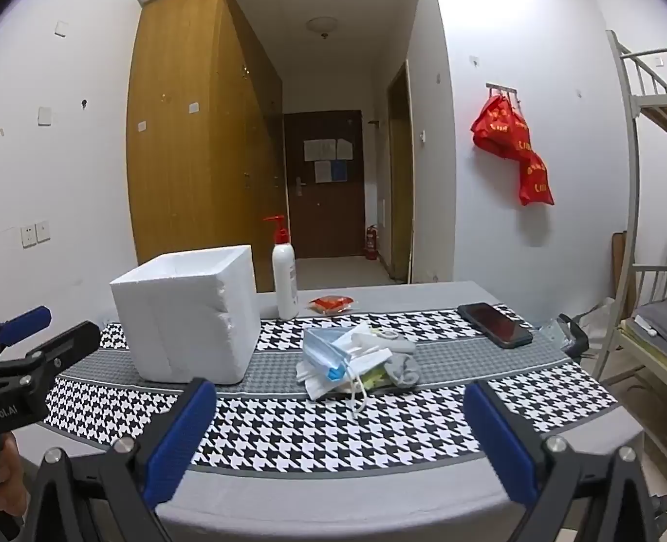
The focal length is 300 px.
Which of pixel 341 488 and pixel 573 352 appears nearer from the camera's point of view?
pixel 341 488

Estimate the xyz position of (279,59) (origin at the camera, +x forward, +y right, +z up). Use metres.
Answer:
(2.782, -0.625, 2.461)

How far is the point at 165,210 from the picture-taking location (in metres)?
1.500

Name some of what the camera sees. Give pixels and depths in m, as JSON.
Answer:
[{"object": "open white foam box", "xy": [188, 314], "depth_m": 0.341}, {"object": "pump bottle", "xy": [285, 275], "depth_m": 0.550}, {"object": "black phone", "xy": [494, 325], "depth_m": 0.471}, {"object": "grey sock", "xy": [402, 370], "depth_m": 0.357}, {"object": "red packet", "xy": [332, 303], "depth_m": 0.584}]

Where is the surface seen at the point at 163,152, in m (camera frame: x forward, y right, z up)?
(1.406, -0.964, 0.692)

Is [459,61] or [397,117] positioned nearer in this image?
[459,61]

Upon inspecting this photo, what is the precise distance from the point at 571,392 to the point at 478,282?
4.308ft

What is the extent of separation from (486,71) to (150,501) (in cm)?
182.4

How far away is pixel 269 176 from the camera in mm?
2905

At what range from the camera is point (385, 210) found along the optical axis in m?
3.355

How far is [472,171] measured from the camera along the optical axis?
4.410 ft

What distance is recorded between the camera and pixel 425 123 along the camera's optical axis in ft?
5.594

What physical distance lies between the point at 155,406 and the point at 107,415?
0.267ft

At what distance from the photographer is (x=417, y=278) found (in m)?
2.186

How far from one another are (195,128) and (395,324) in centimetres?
149.9

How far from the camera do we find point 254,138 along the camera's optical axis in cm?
229.5

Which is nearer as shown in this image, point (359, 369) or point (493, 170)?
point (359, 369)

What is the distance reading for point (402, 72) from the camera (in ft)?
6.626
